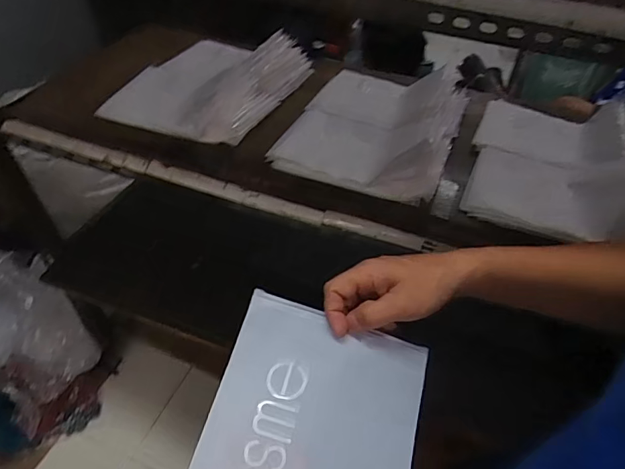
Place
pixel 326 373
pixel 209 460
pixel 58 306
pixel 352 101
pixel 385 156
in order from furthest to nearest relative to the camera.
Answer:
pixel 58 306 > pixel 352 101 > pixel 385 156 > pixel 326 373 > pixel 209 460

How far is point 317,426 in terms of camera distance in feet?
1.205

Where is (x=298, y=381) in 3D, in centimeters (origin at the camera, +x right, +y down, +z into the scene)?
(-1.2, 12.2, 38.2)

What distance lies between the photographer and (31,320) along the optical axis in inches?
48.62

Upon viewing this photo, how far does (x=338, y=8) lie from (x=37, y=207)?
0.916 m

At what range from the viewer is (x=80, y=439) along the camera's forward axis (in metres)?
1.318

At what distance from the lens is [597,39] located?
407mm

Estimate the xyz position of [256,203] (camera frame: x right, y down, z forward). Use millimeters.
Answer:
(-89, -49, 732)

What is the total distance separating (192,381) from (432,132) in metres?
1.093

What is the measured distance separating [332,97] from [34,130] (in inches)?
22.09

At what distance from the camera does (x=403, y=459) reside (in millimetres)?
372

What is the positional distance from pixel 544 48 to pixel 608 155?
0.496m

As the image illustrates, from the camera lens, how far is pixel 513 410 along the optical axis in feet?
2.833

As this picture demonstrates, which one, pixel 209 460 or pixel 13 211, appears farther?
pixel 13 211

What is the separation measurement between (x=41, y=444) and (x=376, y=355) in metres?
1.268

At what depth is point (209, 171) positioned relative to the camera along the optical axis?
77.7 centimetres

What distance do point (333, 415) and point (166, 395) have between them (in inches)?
47.90

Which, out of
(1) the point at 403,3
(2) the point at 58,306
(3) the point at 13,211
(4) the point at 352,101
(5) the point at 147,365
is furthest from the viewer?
(5) the point at 147,365

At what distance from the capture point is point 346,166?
0.760 meters

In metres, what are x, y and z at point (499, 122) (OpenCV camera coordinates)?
(0.375, -0.225, 0.912)

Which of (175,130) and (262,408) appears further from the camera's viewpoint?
(175,130)

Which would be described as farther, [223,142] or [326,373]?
[223,142]

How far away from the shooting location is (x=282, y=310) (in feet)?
1.348
